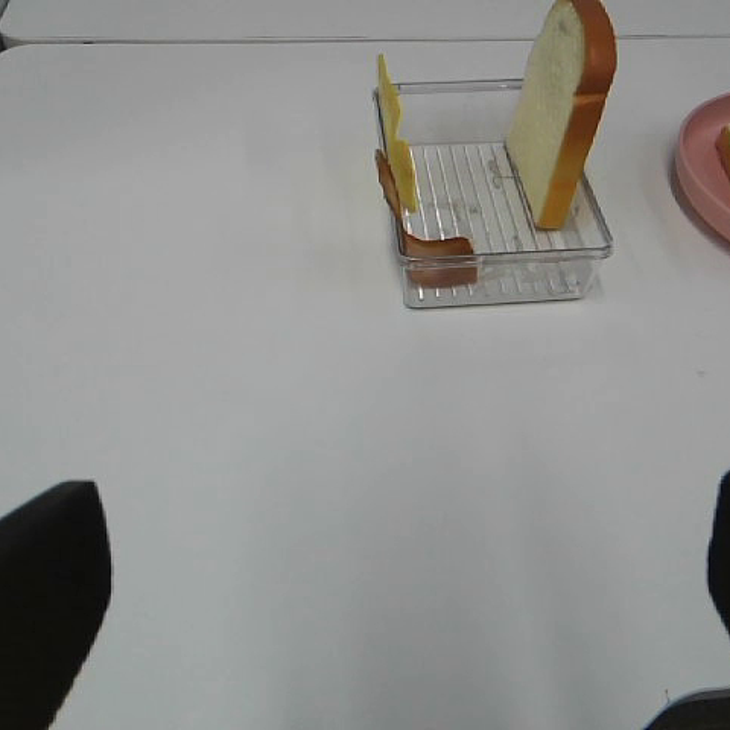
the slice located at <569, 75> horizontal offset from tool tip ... right by 10.5 centimetres
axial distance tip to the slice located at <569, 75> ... 39.1 centimetres
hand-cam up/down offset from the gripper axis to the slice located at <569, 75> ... up by 5.5 centimetres
